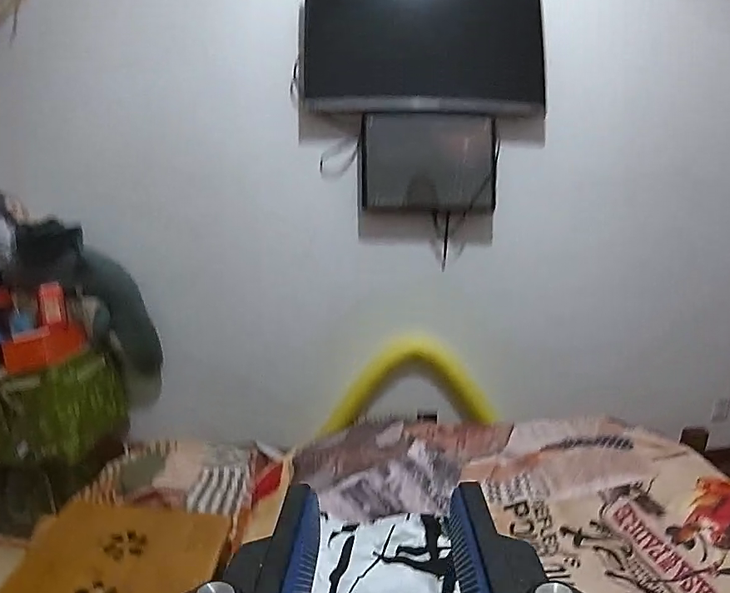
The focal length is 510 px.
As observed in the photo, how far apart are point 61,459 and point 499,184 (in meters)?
1.573

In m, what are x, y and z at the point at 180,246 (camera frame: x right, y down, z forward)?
(-0.604, -0.175, 1.604)

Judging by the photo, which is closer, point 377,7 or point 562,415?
point 377,7

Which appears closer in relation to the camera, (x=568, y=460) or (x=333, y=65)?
(x=568, y=460)

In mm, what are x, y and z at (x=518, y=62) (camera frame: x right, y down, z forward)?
(456, -733, 1413)

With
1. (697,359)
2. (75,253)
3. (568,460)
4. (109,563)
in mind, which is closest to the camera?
(109,563)

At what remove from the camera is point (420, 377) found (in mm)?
1648

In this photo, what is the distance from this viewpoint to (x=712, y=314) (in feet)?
5.283

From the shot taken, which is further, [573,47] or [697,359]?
[697,359]

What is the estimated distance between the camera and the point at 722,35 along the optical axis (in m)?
1.406

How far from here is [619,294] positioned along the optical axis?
1605 millimetres

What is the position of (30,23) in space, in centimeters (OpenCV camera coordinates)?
(-129.2, -111.9, 147.0)

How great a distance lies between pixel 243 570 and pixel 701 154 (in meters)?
1.963

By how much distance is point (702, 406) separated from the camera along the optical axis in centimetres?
167.9

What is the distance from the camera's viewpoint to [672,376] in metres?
1.657

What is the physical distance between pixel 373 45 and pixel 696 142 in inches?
45.56

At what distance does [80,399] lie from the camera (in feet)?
4.385

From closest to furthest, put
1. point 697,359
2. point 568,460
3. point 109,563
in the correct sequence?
point 109,563 → point 568,460 → point 697,359

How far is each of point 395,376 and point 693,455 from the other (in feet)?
3.304

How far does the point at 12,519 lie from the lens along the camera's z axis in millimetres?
1393

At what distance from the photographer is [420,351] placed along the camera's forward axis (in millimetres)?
1626

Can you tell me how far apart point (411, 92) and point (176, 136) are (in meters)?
0.758

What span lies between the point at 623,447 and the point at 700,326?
1.124 meters
